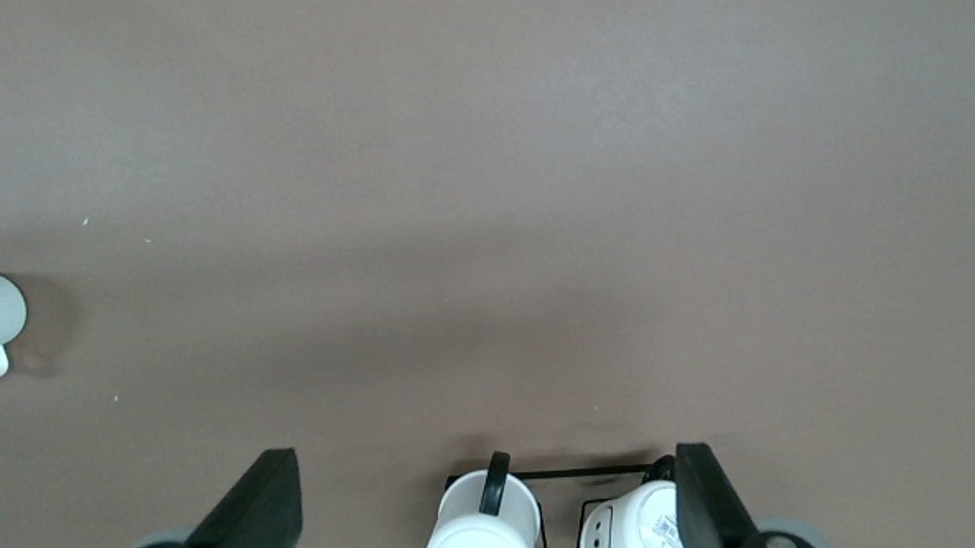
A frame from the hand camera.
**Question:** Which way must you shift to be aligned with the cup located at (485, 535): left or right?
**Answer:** With the gripper as reference, the cup located at (485, 535) sits to the left.

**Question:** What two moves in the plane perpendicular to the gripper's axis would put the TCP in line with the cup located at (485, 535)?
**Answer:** Aligning the claw with the cup located at (485, 535) in the gripper's frame takes 23 millimetres left and 222 millimetres down.

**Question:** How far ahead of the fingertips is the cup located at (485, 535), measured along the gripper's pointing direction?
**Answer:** The along-axis distance from the fingertips to the cup located at (485, 535) works out to 311 millimetres.

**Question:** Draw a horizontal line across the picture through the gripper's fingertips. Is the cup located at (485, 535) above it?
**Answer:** No.

